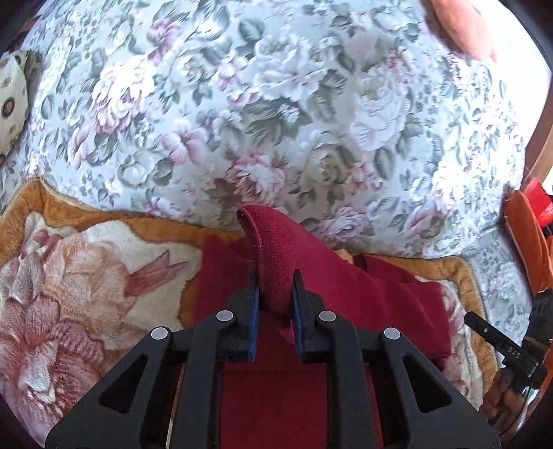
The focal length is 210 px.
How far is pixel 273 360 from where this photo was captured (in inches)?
6.64

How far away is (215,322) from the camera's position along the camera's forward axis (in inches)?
2.90

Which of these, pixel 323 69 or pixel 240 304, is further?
pixel 323 69

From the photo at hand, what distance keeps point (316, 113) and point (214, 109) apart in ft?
0.45

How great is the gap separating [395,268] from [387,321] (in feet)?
0.55

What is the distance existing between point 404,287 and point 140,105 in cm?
43.5

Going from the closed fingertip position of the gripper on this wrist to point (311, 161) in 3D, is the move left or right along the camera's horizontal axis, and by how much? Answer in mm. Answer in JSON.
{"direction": "right", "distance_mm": 51}

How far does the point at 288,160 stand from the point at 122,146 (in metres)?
0.24

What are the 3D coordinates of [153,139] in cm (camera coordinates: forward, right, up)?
(23.9, -16.2, 11.8)

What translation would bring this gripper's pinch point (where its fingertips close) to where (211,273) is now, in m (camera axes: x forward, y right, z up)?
(0.097, -0.070, -0.018)

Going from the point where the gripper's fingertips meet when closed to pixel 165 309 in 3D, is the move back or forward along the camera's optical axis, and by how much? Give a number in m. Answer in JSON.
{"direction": "forward", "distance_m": 0.079}

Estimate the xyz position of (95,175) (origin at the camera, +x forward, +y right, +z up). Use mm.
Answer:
(244, -284, 80)

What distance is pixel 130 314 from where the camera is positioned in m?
0.19

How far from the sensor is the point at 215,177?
0.27 meters

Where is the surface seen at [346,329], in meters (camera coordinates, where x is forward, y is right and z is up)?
(0.070, 0.027, -0.039)

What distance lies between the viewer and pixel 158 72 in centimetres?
20.6

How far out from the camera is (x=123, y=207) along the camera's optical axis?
0.28m

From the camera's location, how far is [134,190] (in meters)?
0.27

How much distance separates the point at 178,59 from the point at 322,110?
0.21m

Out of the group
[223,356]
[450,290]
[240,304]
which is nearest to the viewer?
[223,356]

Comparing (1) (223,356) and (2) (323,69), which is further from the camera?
(2) (323,69)

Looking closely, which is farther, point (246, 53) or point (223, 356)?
point (246, 53)

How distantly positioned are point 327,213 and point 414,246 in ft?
0.73

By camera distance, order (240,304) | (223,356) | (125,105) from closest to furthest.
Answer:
(223,356) → (240,304) → (125,105)

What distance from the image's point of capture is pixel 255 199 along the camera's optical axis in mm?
291

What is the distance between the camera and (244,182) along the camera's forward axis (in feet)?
0.91

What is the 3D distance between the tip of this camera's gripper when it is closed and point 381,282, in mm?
171
